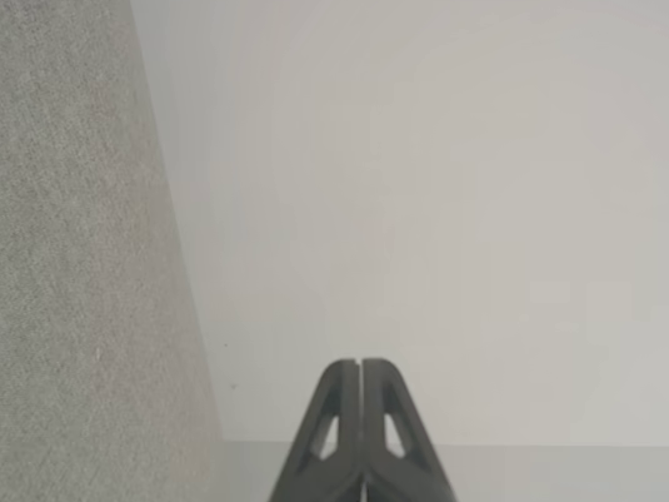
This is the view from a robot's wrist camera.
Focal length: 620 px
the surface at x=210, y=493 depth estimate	49.2 cm
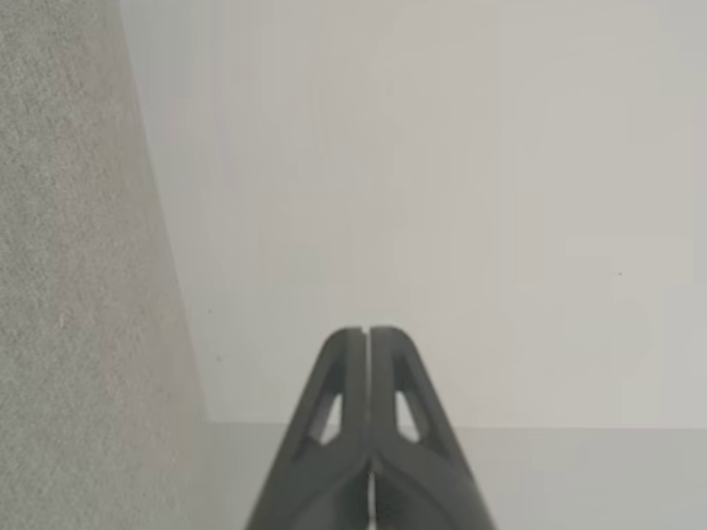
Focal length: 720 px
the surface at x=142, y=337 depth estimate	39.4 cm
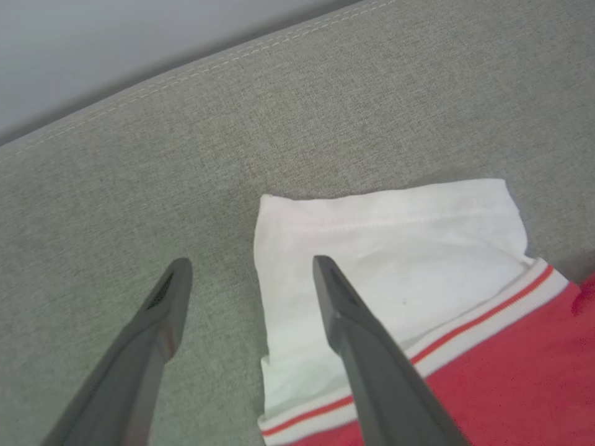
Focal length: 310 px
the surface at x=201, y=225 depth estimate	16.8 cm
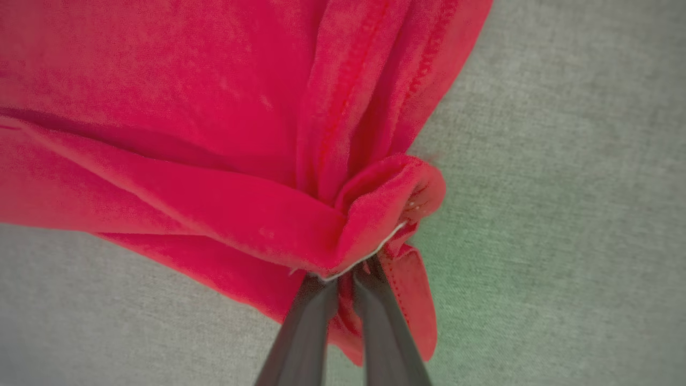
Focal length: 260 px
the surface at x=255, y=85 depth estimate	8.7 cm
